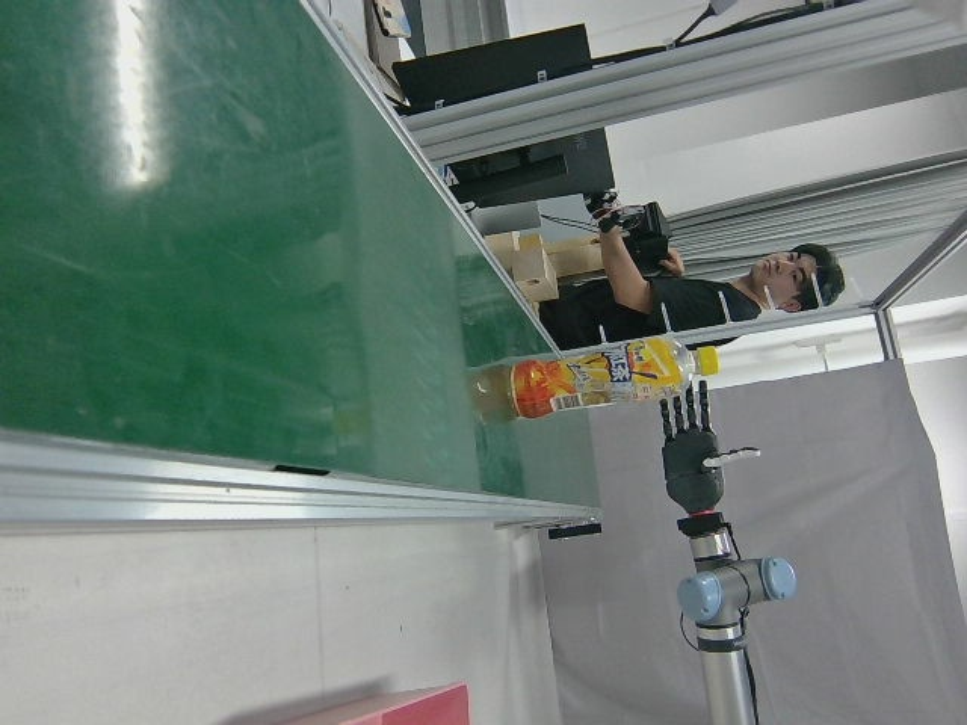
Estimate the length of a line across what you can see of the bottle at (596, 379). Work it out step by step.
True size ≈ 6.2 cm
Edges: (592, 350), (601, 404)
Apparent size = √((601 - 592)² + (404 - 350)²) = 55 px
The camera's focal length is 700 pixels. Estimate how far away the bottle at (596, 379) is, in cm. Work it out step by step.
Depth = focal length · true size / apparent size = 700 · 6.2 / 55 = 78.9 cm
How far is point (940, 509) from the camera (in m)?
1.55
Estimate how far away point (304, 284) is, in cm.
31.1
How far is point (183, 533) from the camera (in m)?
0.52
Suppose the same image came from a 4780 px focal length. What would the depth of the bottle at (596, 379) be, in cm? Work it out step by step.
Depth = focal length · true size / apparent size = 4780 · 6.2 / 55 = 538.8 cm
